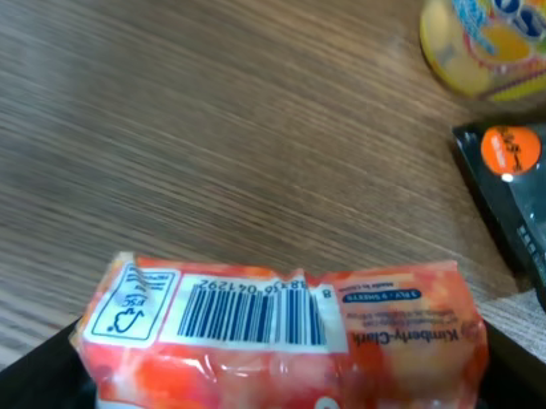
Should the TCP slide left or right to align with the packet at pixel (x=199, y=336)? Left
